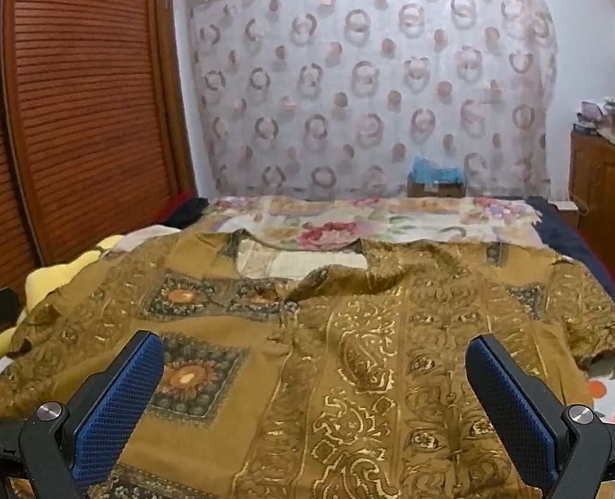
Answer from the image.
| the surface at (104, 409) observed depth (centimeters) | 7 |
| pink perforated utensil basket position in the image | not in view |
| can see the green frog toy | false |
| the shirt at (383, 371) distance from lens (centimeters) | 27 |
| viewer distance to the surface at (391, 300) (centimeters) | 37 |
